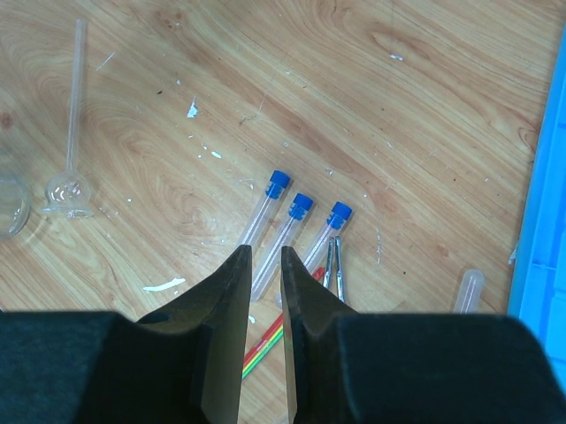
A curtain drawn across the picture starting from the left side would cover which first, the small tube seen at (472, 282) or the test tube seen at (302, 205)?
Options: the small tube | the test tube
the test tube
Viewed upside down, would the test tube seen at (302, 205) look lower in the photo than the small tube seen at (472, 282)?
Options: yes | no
yes
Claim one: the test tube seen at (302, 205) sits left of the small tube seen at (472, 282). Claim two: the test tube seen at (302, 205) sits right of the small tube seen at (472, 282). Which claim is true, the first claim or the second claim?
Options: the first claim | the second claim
the first claim
